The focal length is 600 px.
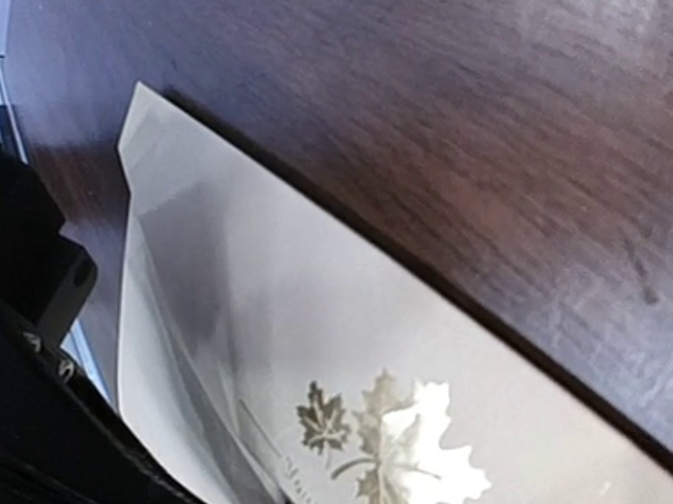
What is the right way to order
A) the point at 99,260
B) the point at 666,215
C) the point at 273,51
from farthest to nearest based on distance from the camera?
the point at 99,260, the point at 273,51, the point at 666,215

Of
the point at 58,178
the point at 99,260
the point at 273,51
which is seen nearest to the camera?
the point at 273,51

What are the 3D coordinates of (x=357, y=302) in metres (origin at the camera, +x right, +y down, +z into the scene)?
(0.003, 0.007, 0.083)

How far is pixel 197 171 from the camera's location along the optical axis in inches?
4.76

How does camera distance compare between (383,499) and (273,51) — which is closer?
(383,499)

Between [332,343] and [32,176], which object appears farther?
[32,176]

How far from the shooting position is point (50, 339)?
0.133m

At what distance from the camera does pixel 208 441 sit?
0.416ft

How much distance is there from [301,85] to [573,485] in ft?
0.232

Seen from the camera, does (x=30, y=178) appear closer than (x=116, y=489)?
No

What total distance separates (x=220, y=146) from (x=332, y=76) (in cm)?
3.4

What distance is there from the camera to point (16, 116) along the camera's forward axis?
0.393 m

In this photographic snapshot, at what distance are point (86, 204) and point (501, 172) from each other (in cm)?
18.7

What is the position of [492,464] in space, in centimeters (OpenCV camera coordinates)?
(1.8, 2.4, 6.5)

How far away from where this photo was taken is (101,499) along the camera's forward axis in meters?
0.082

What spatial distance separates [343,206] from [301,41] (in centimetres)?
2.9

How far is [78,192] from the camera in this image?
0.224 metres

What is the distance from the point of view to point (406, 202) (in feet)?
0.251

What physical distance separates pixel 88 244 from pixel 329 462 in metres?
0.161

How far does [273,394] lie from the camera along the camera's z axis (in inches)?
3.96

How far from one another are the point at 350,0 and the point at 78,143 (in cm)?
17.3

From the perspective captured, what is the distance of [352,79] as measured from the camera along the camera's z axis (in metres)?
0.084

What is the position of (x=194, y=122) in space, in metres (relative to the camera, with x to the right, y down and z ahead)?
(-0.030, -0.028, 0.122)
